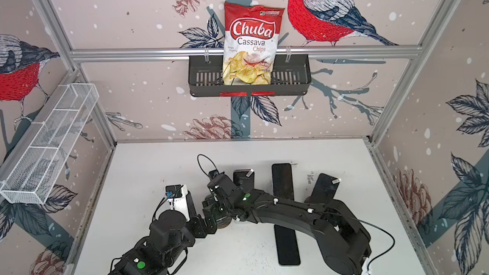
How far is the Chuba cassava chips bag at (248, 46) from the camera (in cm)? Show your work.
True size ≈ 16.7 cm
Edges: (222, 43), (275, 48)
Size in pixels = √((275 − 222)² + (48 − 43)²) = 53 px
Focal length ≈ 280 px
Depth = focal length × true size ÷ size in pixels = 280 × 16.7 ÷ 53 = 88.2 cm
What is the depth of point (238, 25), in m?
0.839
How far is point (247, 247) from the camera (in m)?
0.919
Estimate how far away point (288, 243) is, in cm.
92.2
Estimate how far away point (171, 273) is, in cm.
63.1
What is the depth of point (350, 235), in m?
0.559
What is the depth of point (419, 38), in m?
0.928
